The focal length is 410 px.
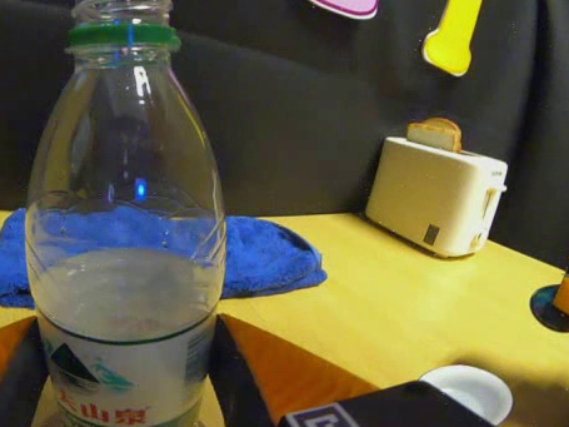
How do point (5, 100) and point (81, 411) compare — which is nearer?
point (81, 411)

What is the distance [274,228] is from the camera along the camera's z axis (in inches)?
18.43

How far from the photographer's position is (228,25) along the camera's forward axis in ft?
1.179

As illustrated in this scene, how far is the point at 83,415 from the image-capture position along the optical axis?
0.108m

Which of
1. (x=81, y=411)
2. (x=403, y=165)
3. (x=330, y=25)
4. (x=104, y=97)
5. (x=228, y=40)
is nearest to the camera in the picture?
(x=104, y=97)

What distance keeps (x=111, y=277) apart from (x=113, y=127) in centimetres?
4.2

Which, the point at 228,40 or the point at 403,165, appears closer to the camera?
the point at 228,40

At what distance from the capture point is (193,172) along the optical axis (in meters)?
0.098

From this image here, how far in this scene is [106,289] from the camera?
0.298ft

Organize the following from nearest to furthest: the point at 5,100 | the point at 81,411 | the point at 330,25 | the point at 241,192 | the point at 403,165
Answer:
the point at 81,411 → the point at 5,100 → the point at 330,25 → the point at 241,192 → the point at 403,165

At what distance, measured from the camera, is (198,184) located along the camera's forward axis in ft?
0.327

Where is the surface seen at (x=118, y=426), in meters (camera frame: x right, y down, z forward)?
(-0.044, 0.084, 0.110)

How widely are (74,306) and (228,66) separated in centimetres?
35.8

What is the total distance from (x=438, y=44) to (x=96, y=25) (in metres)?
0.647

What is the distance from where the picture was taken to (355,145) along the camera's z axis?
0.588 metres

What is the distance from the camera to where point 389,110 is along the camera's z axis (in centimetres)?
59.2

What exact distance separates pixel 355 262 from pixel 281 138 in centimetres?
19.7

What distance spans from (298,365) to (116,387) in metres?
0.053

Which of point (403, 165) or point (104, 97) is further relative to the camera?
point (403, 165)

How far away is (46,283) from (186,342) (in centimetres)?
4.3

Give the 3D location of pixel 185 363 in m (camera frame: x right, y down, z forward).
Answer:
(-0.025, 0.052, 0.112)

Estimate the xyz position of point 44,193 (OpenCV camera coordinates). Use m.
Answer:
(-0.059, -0.004, 0.086)

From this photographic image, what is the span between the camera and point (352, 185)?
641 millimetres
